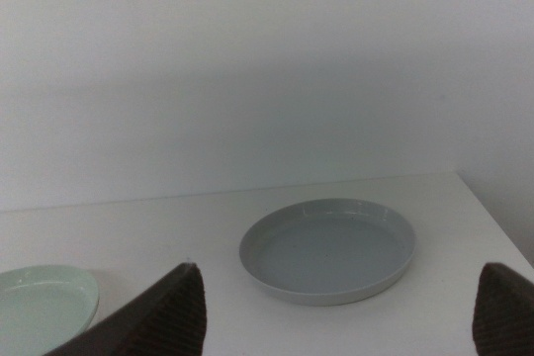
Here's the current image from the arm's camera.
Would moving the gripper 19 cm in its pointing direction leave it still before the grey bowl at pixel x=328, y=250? yes
